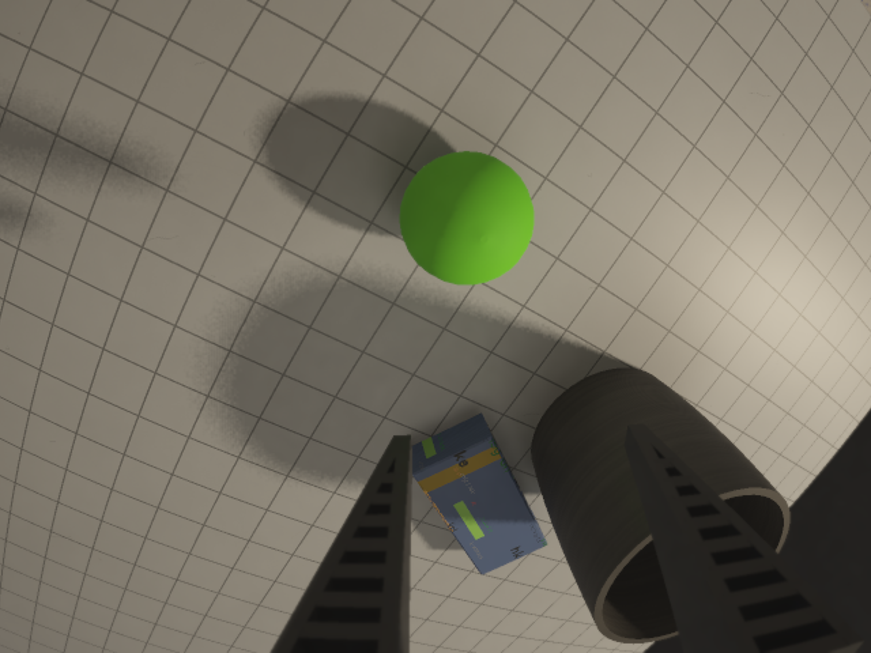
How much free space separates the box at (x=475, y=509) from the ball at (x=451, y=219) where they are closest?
7.1 centimeters
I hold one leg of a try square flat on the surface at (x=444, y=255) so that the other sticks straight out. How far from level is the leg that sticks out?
54°
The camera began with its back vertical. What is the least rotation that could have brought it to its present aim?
61°
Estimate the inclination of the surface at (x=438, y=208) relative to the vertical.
46°
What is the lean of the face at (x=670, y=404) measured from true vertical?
4°
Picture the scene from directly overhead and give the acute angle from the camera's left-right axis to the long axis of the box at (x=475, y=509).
66°
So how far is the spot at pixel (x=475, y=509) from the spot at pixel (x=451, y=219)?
13.9 centimeters
